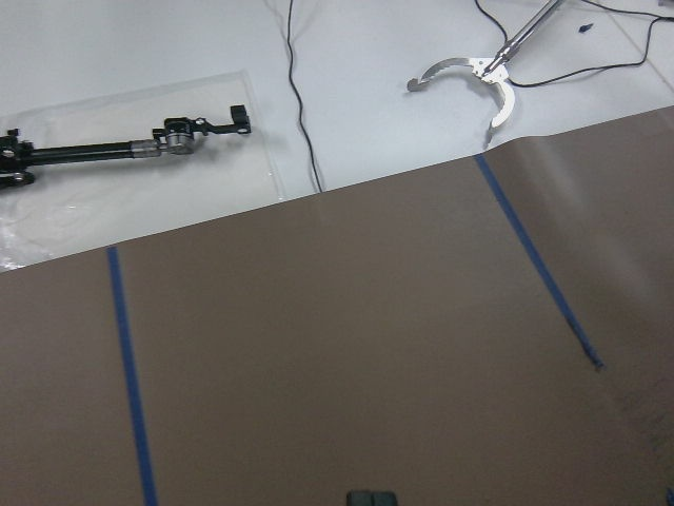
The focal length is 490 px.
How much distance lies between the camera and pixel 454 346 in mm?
363

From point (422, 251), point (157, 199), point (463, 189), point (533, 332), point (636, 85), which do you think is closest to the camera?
point (533, 332)

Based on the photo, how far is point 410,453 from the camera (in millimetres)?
328

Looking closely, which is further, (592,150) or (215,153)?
(215,153)

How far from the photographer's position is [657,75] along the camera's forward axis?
1.879 ft

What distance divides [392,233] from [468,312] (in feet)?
0.288

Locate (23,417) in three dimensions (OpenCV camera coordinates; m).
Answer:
(-0.218, 0.113, 0.339)

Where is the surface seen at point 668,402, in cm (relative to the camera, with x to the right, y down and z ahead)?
(23.5, 10.4, 34.7)

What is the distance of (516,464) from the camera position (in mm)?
326

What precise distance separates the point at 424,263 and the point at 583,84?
34.8 centimetres

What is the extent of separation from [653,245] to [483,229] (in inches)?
5.46

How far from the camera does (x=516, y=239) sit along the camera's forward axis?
406 millimetres

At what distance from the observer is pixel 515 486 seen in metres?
0.319

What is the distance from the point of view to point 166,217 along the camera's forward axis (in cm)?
51.7

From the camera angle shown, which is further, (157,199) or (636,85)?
(636,85)

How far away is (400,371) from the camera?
35.3 centimetres

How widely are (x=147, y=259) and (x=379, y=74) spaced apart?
0.347m

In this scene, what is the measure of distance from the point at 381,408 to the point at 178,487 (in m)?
0.144

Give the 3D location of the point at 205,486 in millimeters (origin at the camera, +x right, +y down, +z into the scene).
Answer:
(-86, 151, 320)

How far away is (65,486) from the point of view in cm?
31.9

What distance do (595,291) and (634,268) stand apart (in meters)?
0.041

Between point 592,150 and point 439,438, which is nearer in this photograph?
point 439,438

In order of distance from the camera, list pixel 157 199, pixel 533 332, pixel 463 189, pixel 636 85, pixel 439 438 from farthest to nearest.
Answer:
1. pixel 636 85
2. pixel 157 199
3. pixel 463 189
4. pixel 533 332
5. pixel 439 438
